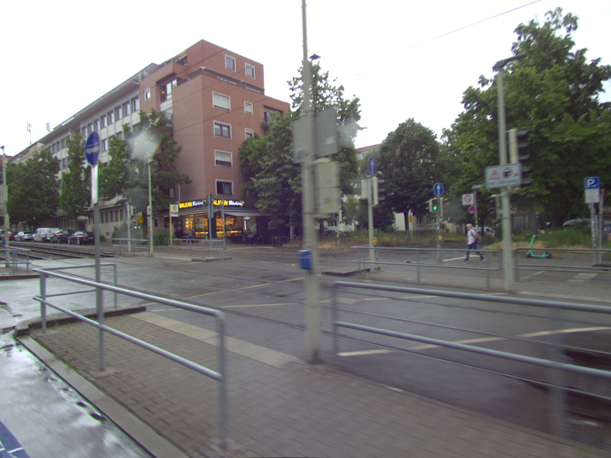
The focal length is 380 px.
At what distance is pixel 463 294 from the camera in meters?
8.55

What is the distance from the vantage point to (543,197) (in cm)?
2128

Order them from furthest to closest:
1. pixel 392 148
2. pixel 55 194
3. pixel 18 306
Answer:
1. pixel 55 194
2. pixel 392 148
3. pixel 18 306

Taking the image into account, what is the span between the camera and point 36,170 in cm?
5405

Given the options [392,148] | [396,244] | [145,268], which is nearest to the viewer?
[145,268]

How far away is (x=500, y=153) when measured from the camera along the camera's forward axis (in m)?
21.7

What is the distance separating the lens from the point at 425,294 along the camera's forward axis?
8.45 m

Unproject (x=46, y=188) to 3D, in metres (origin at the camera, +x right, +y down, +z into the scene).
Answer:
(-37.52, -5.65, 53.22)

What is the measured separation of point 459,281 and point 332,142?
777 centimetres

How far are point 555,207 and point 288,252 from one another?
2132 centimetres

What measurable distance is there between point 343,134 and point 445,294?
5625 mm

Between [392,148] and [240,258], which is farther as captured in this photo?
[392,148]

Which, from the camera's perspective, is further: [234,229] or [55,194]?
[55,194]

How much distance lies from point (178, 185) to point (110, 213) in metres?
17.9

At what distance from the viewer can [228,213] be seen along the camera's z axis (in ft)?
114

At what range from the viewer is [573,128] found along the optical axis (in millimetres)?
19576

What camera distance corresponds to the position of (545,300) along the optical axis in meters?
7.74

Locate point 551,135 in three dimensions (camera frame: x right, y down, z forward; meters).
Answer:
(12.63, -4.68, 20.27)

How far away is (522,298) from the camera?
796cm

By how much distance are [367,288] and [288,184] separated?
2056cm

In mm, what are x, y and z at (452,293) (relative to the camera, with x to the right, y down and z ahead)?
(3232, 1380, 8607)

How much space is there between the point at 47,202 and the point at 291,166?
163 ft
